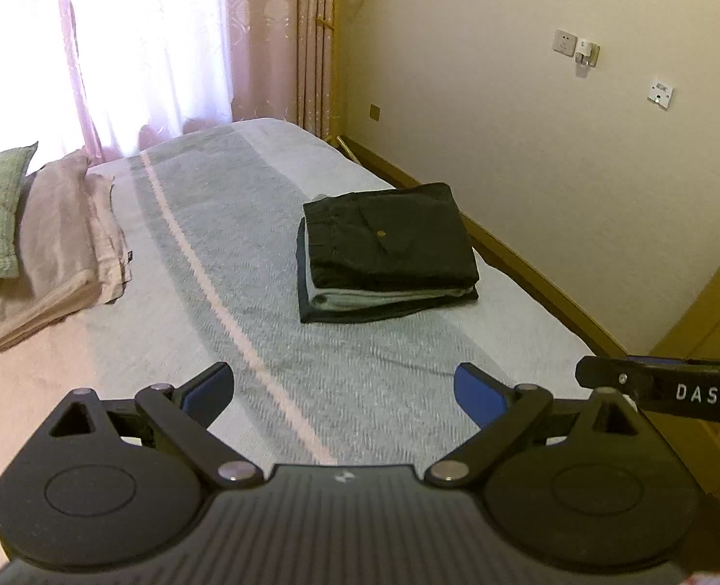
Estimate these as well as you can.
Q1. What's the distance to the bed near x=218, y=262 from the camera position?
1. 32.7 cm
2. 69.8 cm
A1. 2. 69.8 cm

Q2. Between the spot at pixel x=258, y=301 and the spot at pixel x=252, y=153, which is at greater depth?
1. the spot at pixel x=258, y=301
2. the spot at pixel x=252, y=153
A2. 2. the spot at pixel x=252, y=153

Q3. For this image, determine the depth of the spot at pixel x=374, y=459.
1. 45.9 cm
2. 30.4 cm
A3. 1. 45.9 cm

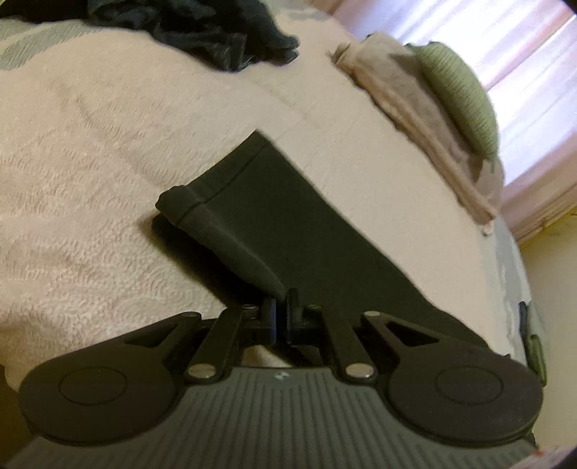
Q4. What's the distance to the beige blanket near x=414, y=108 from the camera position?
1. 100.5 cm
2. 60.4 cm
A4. 2. 60.4 cm

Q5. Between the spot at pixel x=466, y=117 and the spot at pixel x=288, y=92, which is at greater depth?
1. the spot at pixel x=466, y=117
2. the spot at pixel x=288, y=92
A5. 1. the spot at pixel x=466, y=117

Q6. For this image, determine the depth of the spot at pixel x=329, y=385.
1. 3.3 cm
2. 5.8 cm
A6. 2. 5.8 cm

